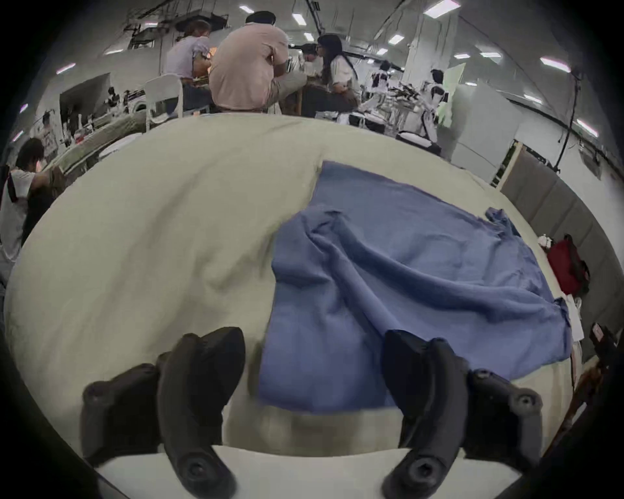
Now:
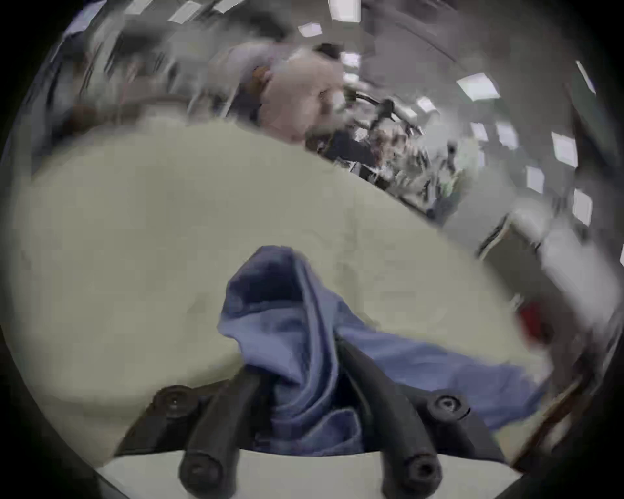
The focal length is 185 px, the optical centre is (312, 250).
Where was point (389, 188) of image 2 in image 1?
[386, 131]
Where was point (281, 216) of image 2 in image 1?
[190, 195]
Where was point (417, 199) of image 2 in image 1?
[416, 136]
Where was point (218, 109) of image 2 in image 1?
[173, 110]
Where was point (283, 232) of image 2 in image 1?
[185, 215]
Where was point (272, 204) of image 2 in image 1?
[185, 183]
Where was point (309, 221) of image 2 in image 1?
[231, 186]
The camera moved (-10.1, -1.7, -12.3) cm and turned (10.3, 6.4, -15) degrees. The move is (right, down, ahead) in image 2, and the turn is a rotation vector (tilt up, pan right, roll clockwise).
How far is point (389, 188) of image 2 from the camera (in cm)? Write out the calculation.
Same point in image 1: (386, 131)
Lens distortion: too large to triangulate
Depth ~ 341.3 cm
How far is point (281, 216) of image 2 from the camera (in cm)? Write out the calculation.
Same point in image 1: (190, 195)
Lens distortion: too large to triangulate
Depth ~ 30.9 cm
